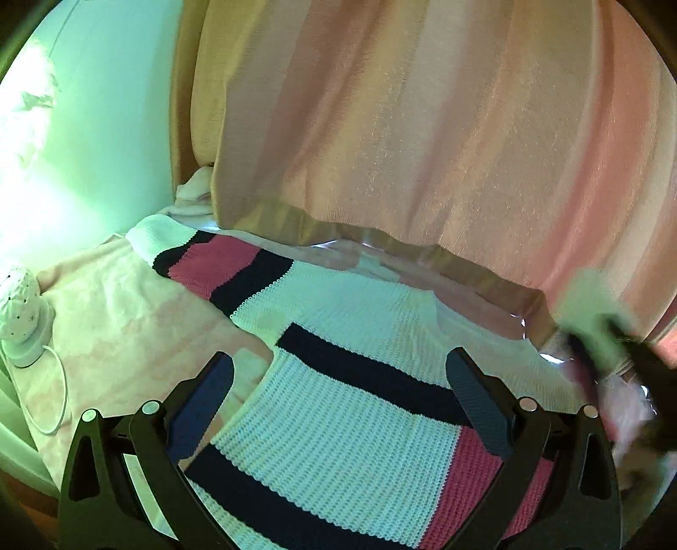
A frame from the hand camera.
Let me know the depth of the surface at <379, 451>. Roughly 21.4 centimeters.
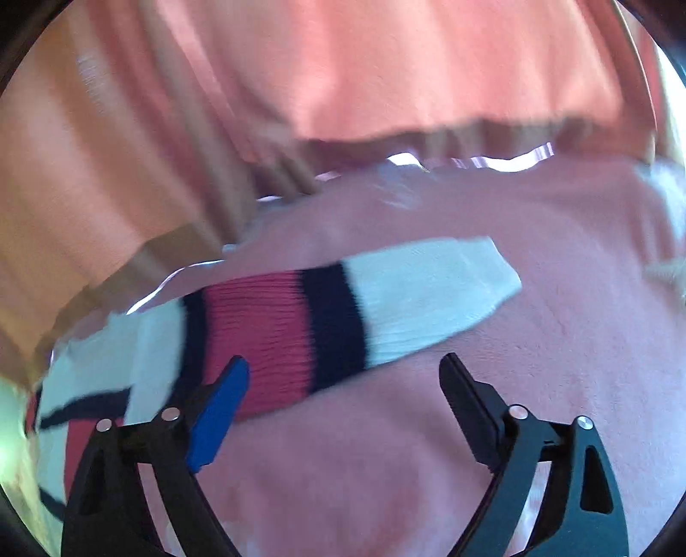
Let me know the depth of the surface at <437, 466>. Roughly 11.0 centimeters.
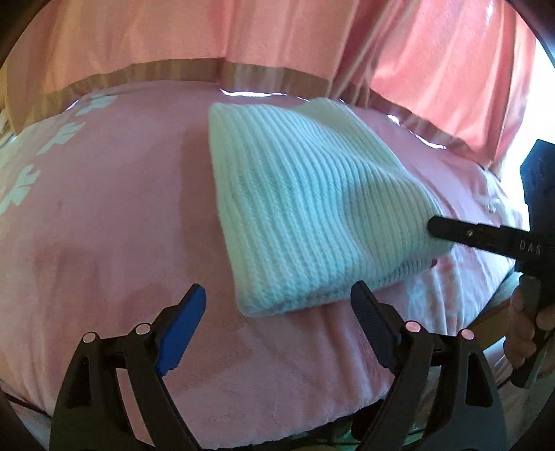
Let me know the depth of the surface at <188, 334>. Roughly 8.1 centimeters.
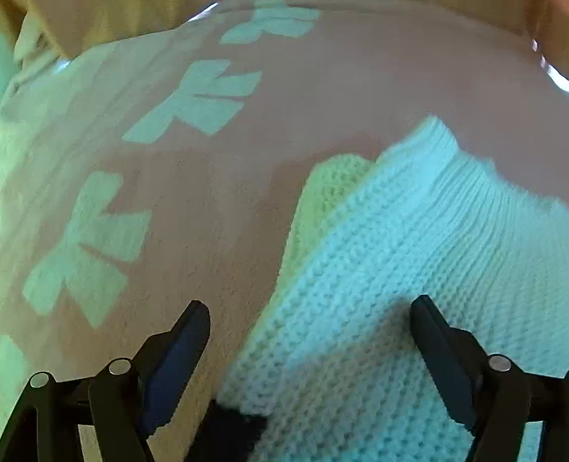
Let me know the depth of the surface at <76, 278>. Roughly 16.3 centimeters.
